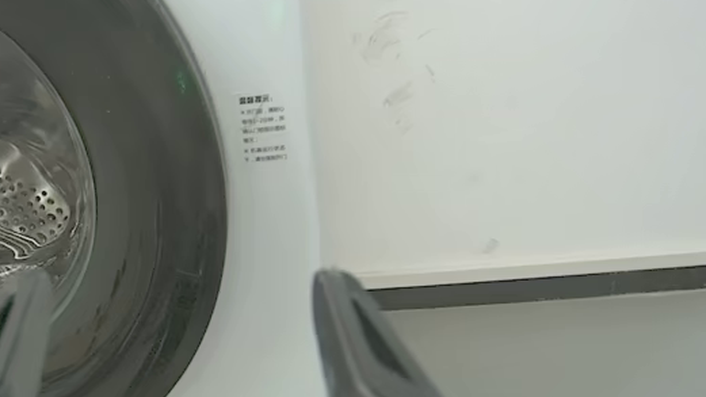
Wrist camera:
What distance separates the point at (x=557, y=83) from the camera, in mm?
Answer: 1090 millimetres
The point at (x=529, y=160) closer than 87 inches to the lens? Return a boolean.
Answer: true
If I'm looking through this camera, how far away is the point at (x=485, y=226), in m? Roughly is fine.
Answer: 1.16 metres
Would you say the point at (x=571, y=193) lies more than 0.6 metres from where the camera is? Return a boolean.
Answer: true
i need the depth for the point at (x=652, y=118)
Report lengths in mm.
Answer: 1123 millimetres
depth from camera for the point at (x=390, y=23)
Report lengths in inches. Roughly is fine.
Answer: 41 inches
